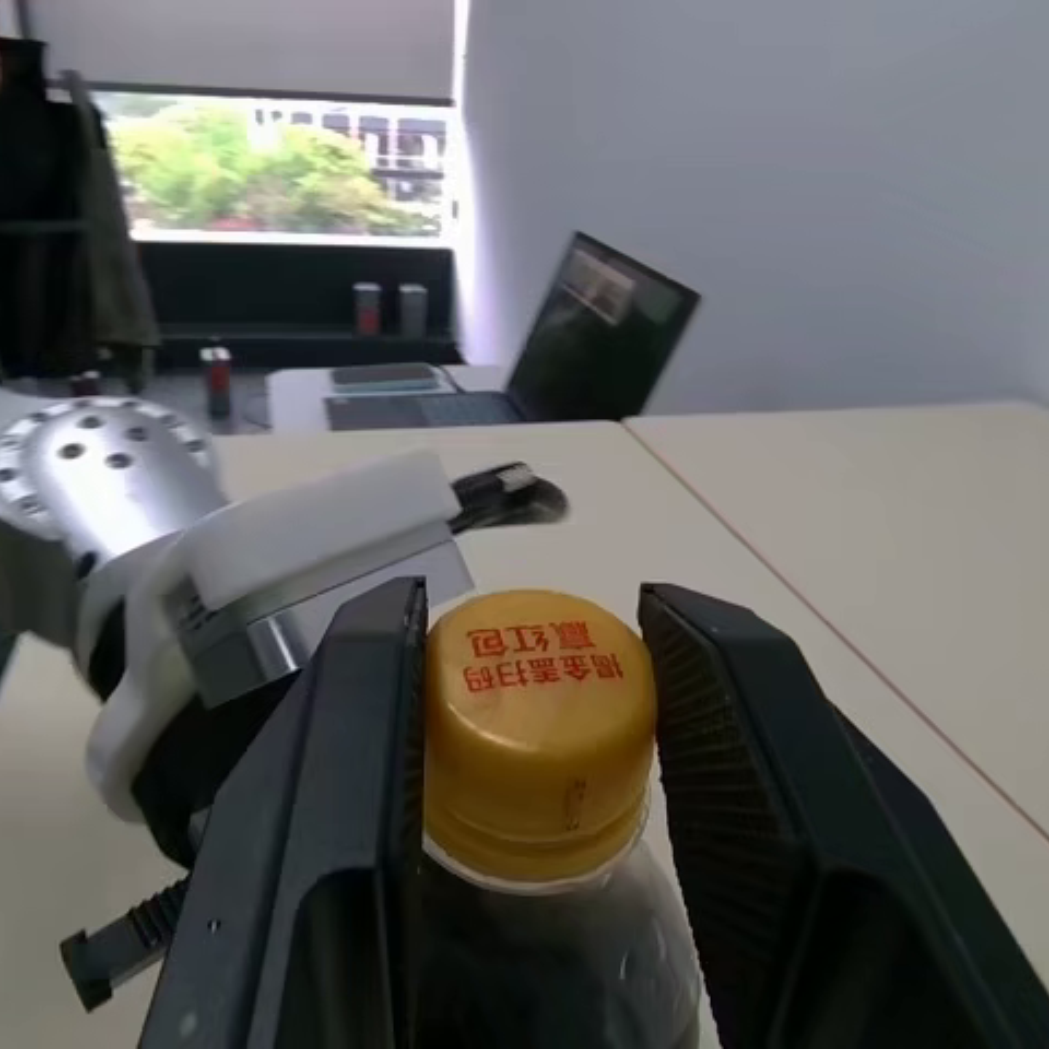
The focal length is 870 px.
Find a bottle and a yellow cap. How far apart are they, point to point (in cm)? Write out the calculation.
Bottle: at (556, 934), depth ≈ 9.4 cm
Yellow cap: at (540, 689), depth ≈ 8.5 cm
Gap across the image ≈ 2.9 cm
Depth gap = 9.4 - 8.5 = 0.9 cm
Straight-line distance = sqrt(gap across the image^2 + depth gap^2) = sqrt(2.9^2 + 0.9^2) = 3.0 cm
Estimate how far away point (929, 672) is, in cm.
38.7
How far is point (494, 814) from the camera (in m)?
0.083
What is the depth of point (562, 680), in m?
0.086
